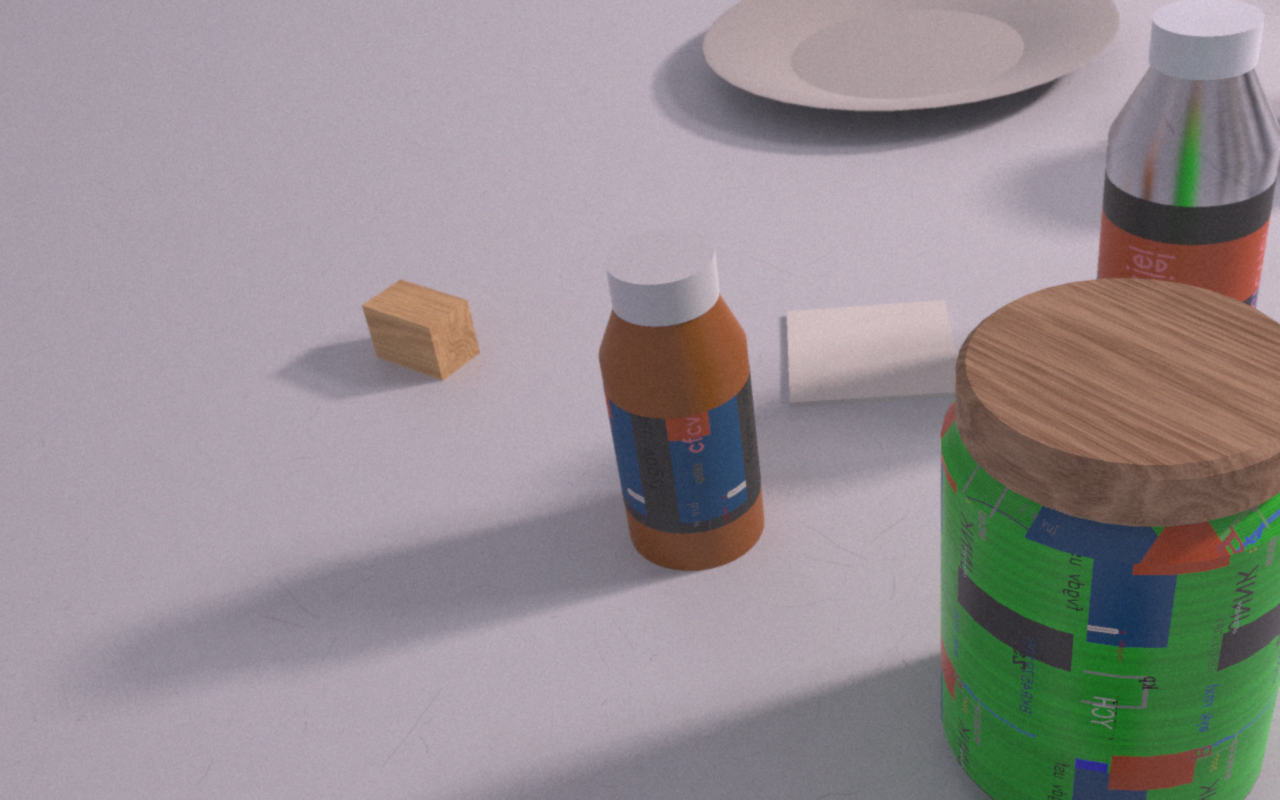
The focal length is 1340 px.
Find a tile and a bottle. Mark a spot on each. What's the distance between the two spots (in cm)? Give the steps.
Tile: at (870, 354), depth ≈ 47.8 cm
Bottle: at (680, 404), depth ≈ 36.6 cm
Gap in the image plane ≈ 7.3 cm
Depth gap = 47.8 − 36.6 = 11.2 cm
Distance = √(gap in the image plane² + depth gap²) = √(7.3² + 11.2²) = 13.4 cm
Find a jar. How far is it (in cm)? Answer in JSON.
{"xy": [1112, 545], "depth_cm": 25.5}
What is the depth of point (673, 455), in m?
0.376
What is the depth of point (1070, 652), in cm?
27.3
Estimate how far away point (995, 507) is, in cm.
26.9
